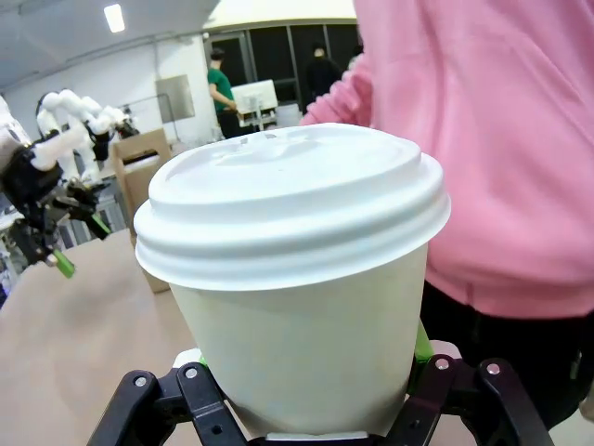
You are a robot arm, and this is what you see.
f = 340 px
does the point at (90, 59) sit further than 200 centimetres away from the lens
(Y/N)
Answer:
Y.
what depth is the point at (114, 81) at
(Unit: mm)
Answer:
The depth is 4967 millimetres.
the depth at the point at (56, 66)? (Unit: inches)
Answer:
Looks like 170.7 inches.
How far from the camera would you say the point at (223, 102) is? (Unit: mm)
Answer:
Maybe 3958 millimetres.
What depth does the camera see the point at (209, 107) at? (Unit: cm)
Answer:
Maybe 577.6 centimetres.
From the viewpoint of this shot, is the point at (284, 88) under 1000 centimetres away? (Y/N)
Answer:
Y.
